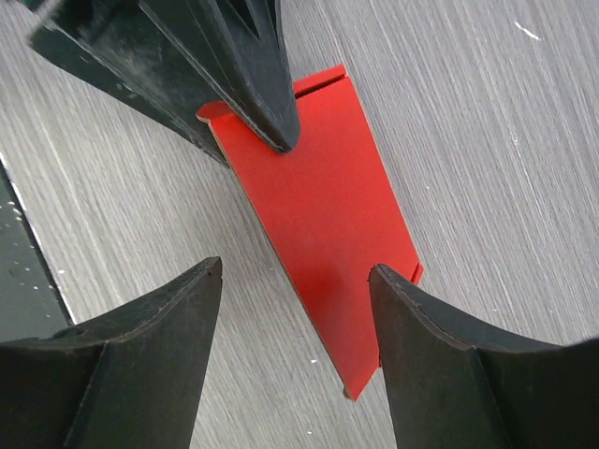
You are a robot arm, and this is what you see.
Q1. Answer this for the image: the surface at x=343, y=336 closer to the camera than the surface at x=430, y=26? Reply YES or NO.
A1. YES

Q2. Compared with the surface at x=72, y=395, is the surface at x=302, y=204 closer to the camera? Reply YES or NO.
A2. NO

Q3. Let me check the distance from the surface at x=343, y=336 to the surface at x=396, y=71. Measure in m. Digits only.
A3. 0.191

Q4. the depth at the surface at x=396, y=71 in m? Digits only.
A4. 0.257

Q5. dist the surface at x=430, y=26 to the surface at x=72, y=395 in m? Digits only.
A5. 0.295

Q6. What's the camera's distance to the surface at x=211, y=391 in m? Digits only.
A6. 0.237

